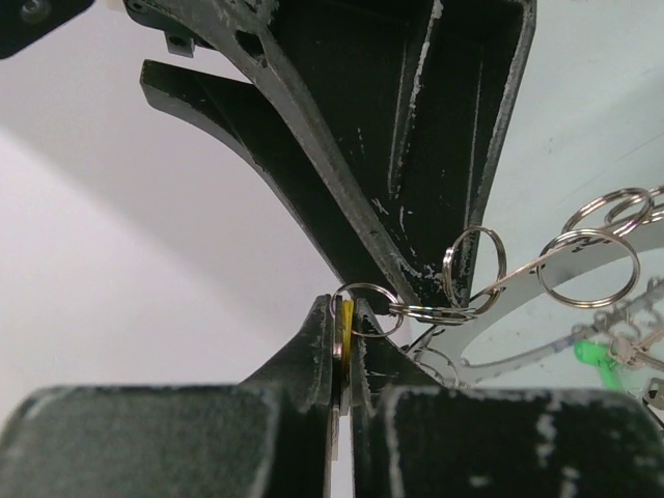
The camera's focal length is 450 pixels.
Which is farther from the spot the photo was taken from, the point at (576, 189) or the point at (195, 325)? The point at (195, 325).
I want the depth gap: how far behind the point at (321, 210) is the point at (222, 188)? 55.2 cm.
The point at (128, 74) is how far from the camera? 70.7 cm.
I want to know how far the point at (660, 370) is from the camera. 36.7 cm.
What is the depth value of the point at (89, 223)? 63.1 cm.
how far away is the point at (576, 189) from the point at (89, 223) 61.6 cm.
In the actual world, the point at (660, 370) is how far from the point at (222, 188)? 60.4 cm.
